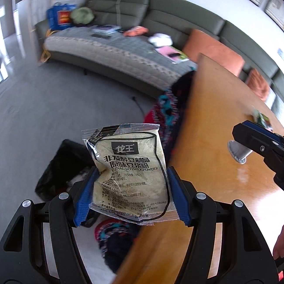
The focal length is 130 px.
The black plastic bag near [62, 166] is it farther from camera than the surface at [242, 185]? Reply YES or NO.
YES
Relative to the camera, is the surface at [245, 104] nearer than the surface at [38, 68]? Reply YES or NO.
YES
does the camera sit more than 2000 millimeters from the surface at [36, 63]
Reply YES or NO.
NO
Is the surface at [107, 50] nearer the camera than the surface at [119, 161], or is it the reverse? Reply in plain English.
Between the surface at [107, 50] and the surface at [119, 161], the lens is nearest to the surface at [119, 161].
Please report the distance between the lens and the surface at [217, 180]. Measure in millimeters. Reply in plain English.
The surface at [217, 180] has a depth from the camera of 185 millimeters.
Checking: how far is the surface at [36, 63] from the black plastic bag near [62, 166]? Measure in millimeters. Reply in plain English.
The distance separating the surface at [36, 63] and the black plastic bag near [62, 166] is roughly 1386 millimeters.
